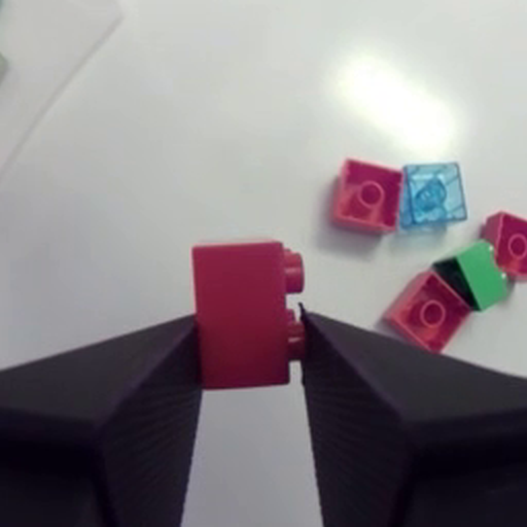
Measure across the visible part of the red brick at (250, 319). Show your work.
True size ≈ 3.2 cm
Edge pixels: (247, 244), (253, 386)
Size in pixels = sqrt((253 - 247)^2 + (386 - 244)^2) = 142 px
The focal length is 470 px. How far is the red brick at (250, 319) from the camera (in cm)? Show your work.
Depth = focal length * true size / size in pixels = 470 * 3.2 / 142 = 10.6 cm
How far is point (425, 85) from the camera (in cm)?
26.6
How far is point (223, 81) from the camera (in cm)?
26.6
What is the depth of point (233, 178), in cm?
25.2
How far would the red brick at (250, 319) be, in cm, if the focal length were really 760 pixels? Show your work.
Depth = focal length * true size / size in pixels = 760 * 3.2 / 142 = 17.1 cm
